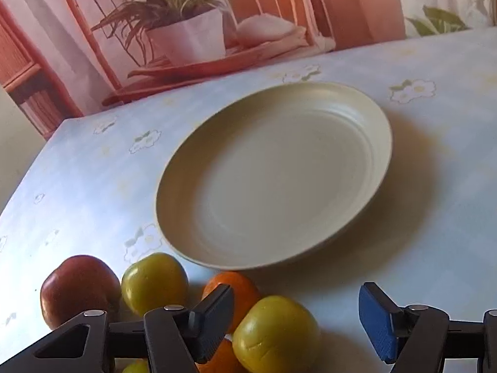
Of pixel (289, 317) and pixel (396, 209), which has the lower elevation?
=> Pixel (396, 209)
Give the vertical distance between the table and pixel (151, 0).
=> 11.7 cm
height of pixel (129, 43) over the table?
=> 6.1 cm
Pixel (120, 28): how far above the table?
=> 9.5 cm
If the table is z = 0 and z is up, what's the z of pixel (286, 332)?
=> 4.1 cm
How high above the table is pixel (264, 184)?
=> 0.0 cm
